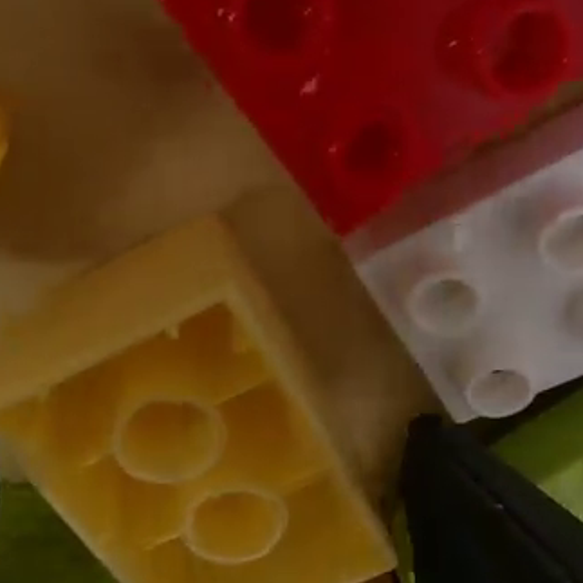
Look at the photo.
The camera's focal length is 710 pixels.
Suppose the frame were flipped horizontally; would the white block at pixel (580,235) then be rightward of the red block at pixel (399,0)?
No.
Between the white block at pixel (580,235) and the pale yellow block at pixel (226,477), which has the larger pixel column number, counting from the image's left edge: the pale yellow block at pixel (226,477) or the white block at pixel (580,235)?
The white block.
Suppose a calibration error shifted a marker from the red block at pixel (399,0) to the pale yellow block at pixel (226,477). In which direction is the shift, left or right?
Left.
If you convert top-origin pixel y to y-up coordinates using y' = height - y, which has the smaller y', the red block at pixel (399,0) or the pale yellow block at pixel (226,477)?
The pale yellow block.
